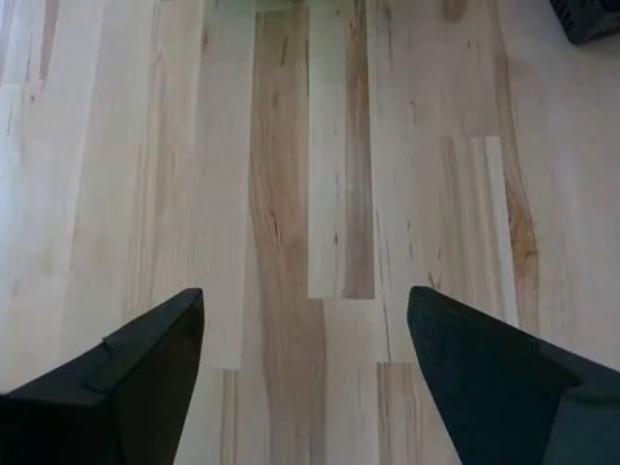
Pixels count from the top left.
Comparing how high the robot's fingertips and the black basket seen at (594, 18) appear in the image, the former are lower.
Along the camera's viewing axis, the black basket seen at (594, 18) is 10.4 inches out.
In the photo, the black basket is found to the right of the gripper.
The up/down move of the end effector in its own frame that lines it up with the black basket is 3.8 inches up.
